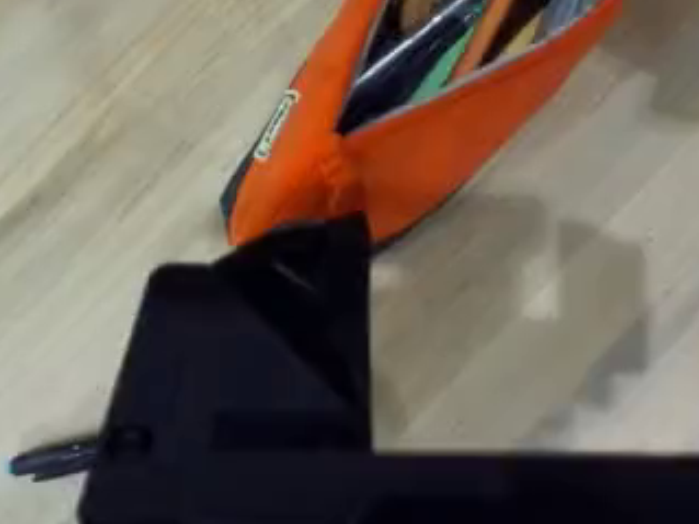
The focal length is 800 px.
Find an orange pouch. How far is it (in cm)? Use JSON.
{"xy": [329, 167], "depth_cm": 32.7}
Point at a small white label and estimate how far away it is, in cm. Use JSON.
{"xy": [292, 93], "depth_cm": 37.0}
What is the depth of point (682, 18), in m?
0.43
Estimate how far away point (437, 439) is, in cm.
40.8
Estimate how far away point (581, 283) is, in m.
0.42
